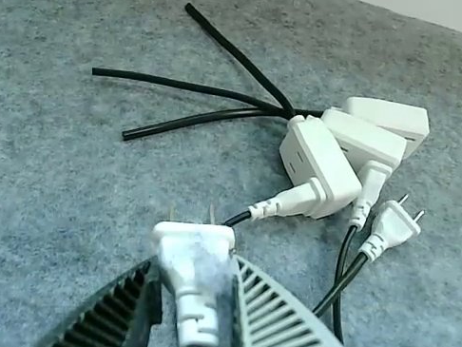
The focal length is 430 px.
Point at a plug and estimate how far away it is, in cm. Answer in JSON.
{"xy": [394, 227], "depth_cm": 22.4}
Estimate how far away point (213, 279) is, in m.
0.118
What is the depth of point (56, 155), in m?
0.223
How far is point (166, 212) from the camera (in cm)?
21.8
